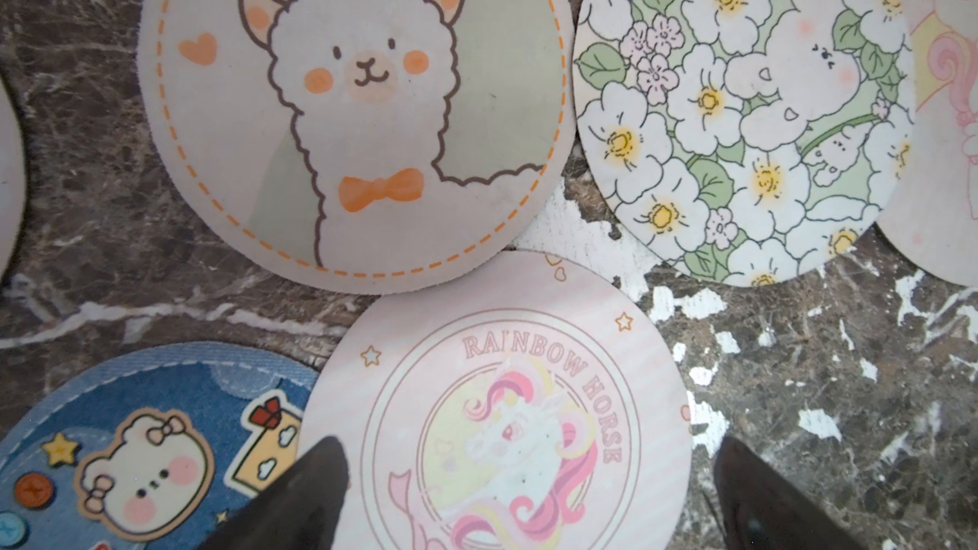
Query: State the distance between the gripper fingertips and the pale pink coaster at (963, 97).
Result: ~282 mm
Query: Say the move that gets the fingers lined up with the white-flower coaster at (744, 97).
Result: 104 mm to the right and 63 mm up
Query: Which way is the alpaca coaster at (355, 97), left or right of the gripper jaws?
Result: left
Query: Does the blue-rimmed coaster at (116, 460) appear on the right-hand side relative to the gripper? (yes/no)
Result: no
Query: Would a 90 mm advance of the TCP along its approach vector fall short of the blue-rimmed coaster at (116, 460)? (yes/no)
Result: no
